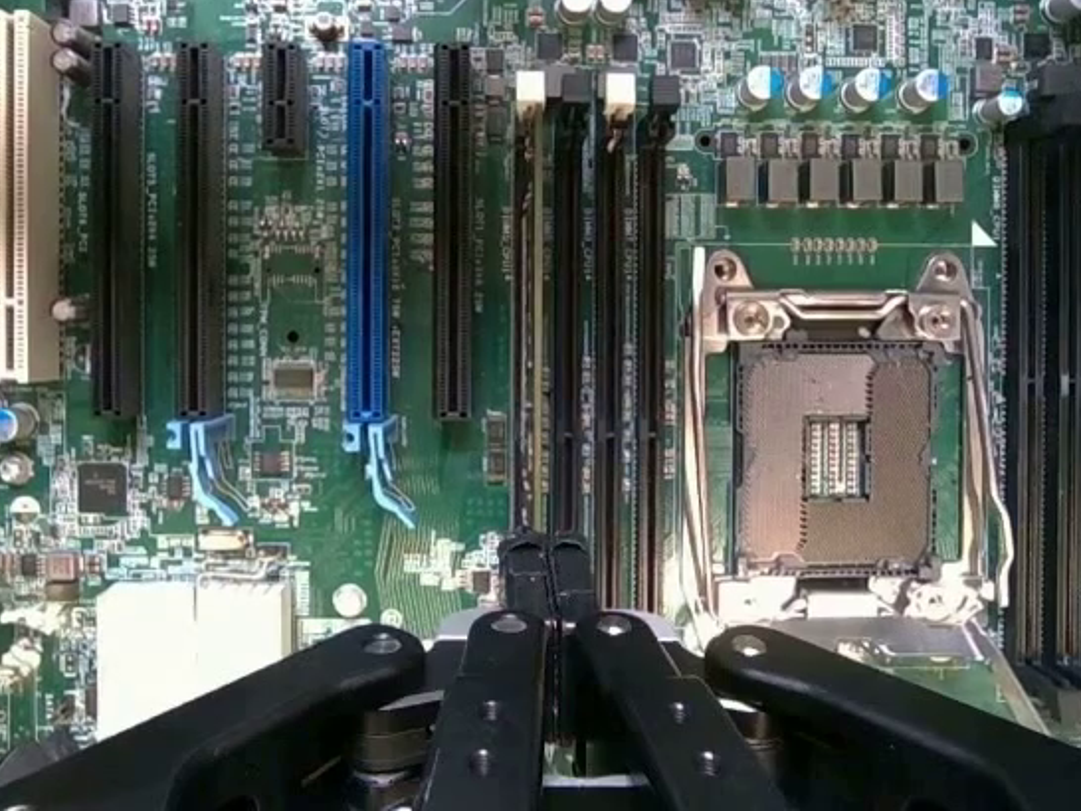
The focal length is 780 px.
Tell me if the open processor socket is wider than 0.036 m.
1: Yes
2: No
1
